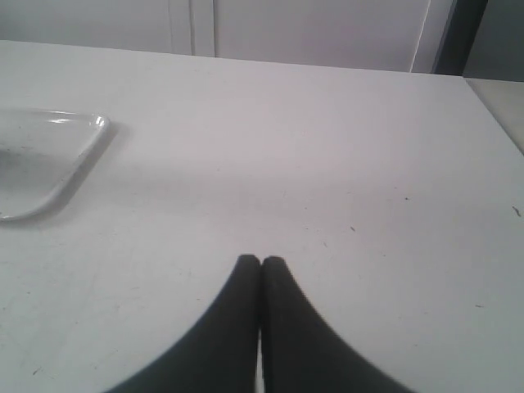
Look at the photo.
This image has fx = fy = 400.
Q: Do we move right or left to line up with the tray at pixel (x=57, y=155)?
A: Left, that's it.
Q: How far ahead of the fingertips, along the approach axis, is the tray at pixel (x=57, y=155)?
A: About 31.9 cm along the axis.
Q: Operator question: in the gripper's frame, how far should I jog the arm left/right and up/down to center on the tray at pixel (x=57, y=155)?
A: It's 21.4 cm to the left and 5.8 cm down.
